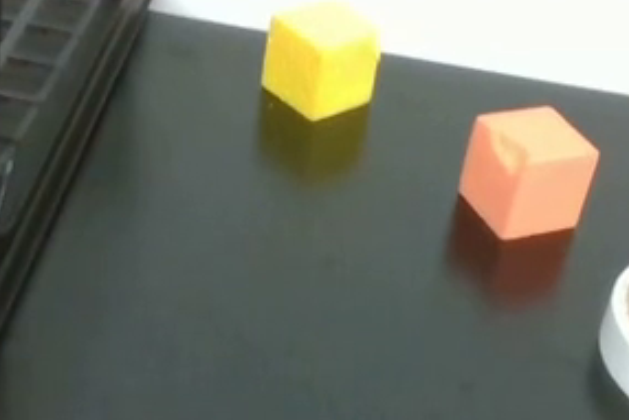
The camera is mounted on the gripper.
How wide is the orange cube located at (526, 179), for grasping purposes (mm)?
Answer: Around 52 mm
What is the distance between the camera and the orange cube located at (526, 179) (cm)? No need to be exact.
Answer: Around 54 cm
